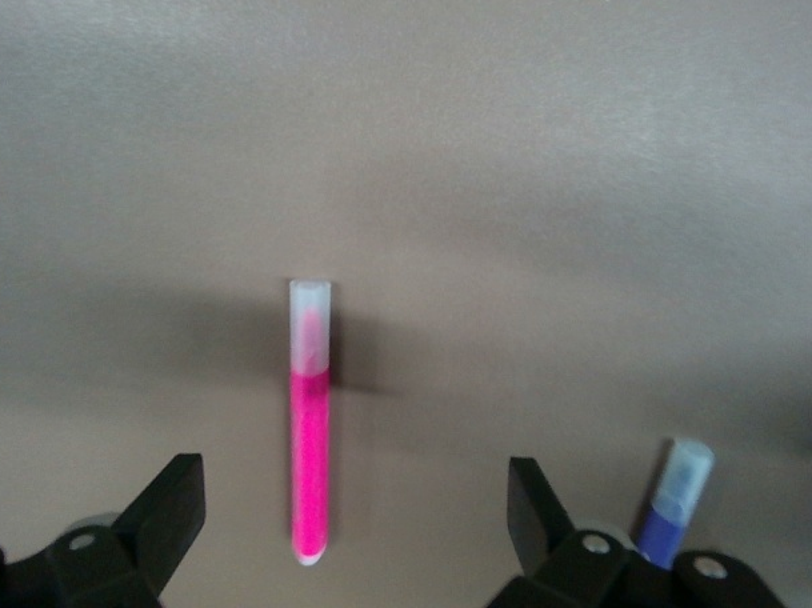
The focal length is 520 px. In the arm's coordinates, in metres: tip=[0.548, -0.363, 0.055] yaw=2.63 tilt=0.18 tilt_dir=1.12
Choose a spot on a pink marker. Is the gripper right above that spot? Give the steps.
Pink marker: at (310, 427)
Going straight down, the gripper lands at: (363, 405)
Gap right in the image ≈ -0.022 m
Gap up in the image ≈ -0.006 m
Image right, in the arm's axes = (cos(yaw), sin(yaw)) = (cos(2.63), sin(2.63)) = (-0.872, 0.490)
Image up, in the arm's axes = (-sin(yaw), cos(yaw)) = (-0.490, -0.872)
Move = gap right · image right + gap up · image up = -0.022 · (-0.872, 0.490) + (-0.006) · (-0.490, -0.872) = (0.022, -0.006) m
Target = tip + move = (0.548, -0.363) + (0.022, -0.006) = (0.570, -0.369) m
Distance to move = √(0.022² + (-0.006)²) = 0.023 m
Lined up (within 0.02 m)? 0.023 ≥ 0.02, so no
